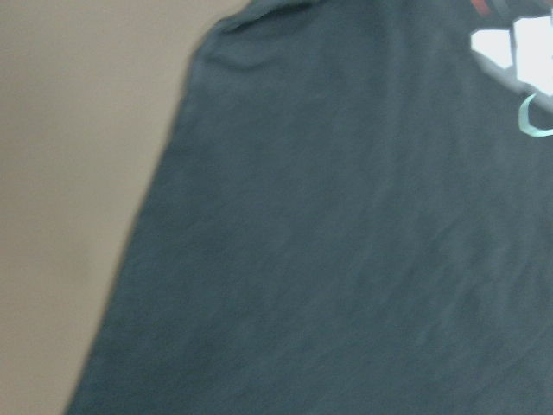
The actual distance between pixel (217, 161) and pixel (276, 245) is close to 6.8 cm.
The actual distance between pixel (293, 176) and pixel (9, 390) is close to 20.8 cm.
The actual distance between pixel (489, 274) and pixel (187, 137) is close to 26.4 cm.
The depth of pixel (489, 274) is 33.2 cm.
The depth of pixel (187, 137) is 25.2 cm.
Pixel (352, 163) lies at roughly 29.0 cm from the camera.
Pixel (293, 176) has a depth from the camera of 27.4 cm.
